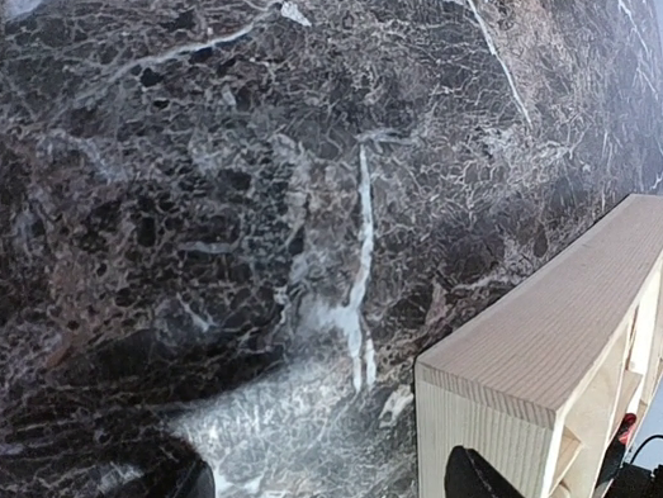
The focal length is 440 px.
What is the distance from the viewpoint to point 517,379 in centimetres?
11.9

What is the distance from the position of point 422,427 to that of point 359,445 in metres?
0.028

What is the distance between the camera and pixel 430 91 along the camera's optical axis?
130 mm

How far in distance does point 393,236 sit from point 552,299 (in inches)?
3.34

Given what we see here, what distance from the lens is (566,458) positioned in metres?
0.171

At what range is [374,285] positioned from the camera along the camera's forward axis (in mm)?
124

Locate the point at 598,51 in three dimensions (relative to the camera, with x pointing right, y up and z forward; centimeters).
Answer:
(19.0, 13.9, 24.5)

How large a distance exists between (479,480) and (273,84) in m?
0.096

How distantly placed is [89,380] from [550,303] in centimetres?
16.2

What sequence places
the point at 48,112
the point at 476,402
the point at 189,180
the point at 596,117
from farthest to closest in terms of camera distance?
the point at 596,117
the point at 476,402
the point at 189,180
the point at 48,112

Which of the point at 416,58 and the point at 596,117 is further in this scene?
the point at 596,117

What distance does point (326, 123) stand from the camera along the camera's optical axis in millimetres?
107

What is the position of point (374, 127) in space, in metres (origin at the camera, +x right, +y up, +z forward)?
(0.012, 0.034, 0.117)

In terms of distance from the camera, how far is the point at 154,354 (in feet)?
0.280

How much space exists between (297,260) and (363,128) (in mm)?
40

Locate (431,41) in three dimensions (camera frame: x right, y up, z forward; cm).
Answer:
(3.3, 6.8, 12.9)

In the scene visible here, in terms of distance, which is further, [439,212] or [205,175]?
[439,212]

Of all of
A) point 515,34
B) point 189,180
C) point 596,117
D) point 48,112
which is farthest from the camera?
point 596,117

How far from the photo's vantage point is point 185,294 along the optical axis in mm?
89

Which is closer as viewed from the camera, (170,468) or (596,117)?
(170,468)

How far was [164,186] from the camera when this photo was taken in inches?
3.27

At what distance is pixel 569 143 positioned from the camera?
0.211 m
